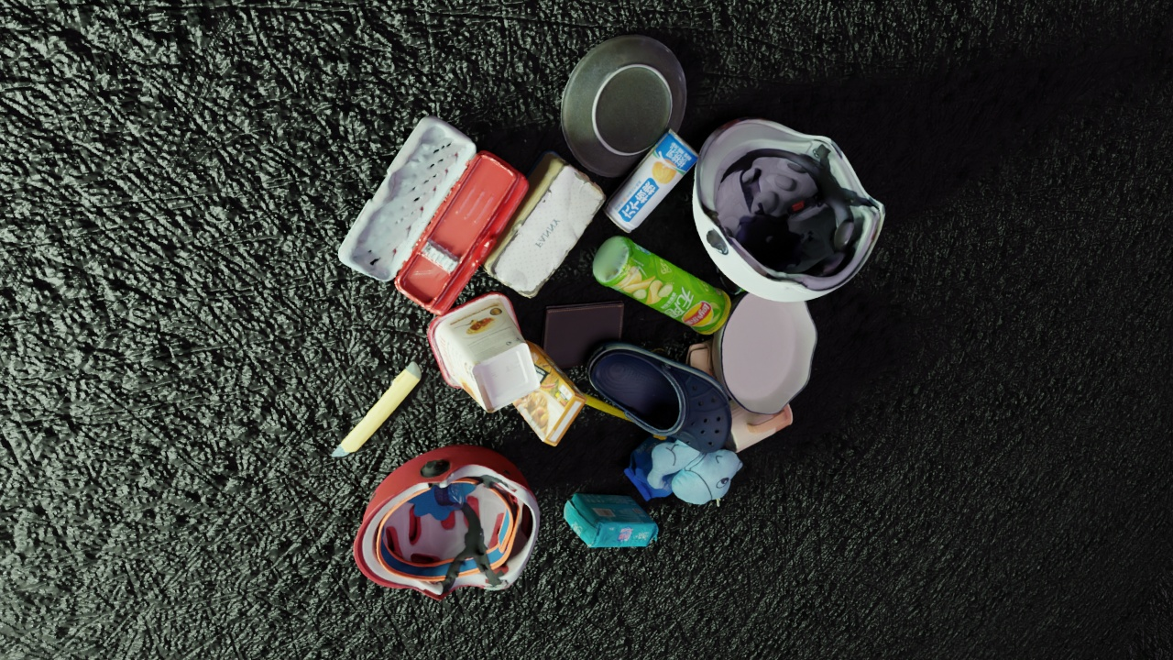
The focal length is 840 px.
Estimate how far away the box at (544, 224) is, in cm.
104.8
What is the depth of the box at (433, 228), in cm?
98.8
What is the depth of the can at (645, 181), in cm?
108.5
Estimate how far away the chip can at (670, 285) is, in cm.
117.3
